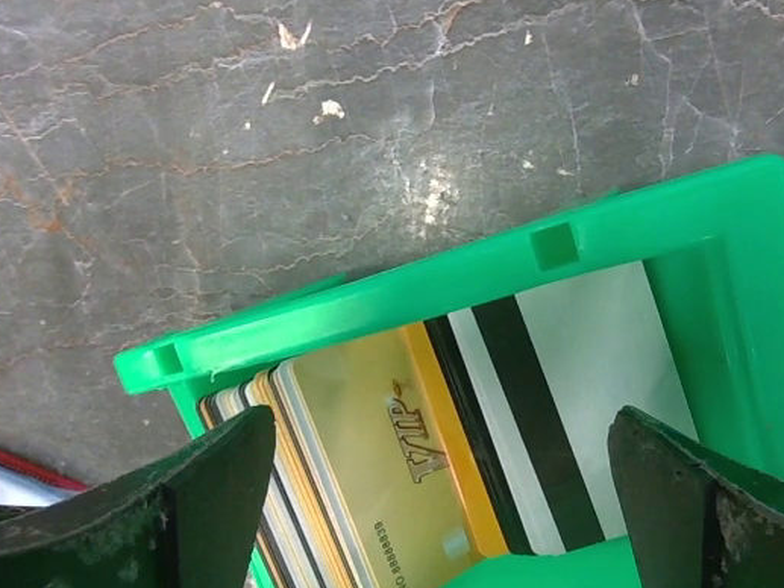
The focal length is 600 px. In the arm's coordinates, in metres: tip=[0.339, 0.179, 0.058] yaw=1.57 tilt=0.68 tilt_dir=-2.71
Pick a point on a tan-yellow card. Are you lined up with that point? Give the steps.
Tan-yellow card: at (378, 438)
Going straight down, the gripper lands at: (472, 381)
Gap right in the picture ≈ -0.026 m
Gap up in the picture ≈ -0.016 m
Picture right, in the arm's axes = (cos(yaw), sin(yaw)) = (cos(1.57), sin(1.57)) = (0.001, 1.000)
Picture up, in the arm's axes = (-sin(yaw), cos(yaw)) = (-1.000, 0.001)
Move = gap right · picture right + gap up · picture up = -0.026 · (0.001, 1.000) + (-0.016) · (-1.000, 0.001) = (0.016, -0.026) m
New position = tip + move = (0.339, 0.179) + (0.016, -0.026) = (0.355, 0.153) m
Distance to move = √(0.016² + (-0.026)²) = 0.031 m
Lined up (within 0.02 m)? 0.031 ≥ 0.02, so no
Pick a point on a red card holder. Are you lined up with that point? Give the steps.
Red card holder: at (17, 469)
Going straight down, the gripper lands at: (472, 381)
Gap right in the picture ≈ -0.237 m
Gap up in the picture ≈ -0.075 m
Picture right, in the arm's axes = (cos(yaw), sin(yaw)) = (cos(1.57), sin(1.57)) = (0.001, 1.000)
Picture up, in the arm's axes = (-sin(yaw), cos(yaw)) = (-1.000, 0.001)
Move = gap right · picture right + gap up · picture up = -0.237 · (0.001, 1.000) + (-0.075) · (-1.000, 0.001) = (0.075, -0.237) m
New position = tip + move = (0.339, 0.179) + (0.075, -0.237) = (0.414, -0.058) m
Distance to move = √(0.075² + (-0.237)²) = 0.249 m
Lined up (within 0.02 m)? 0.249 ≥ 0.02, so no
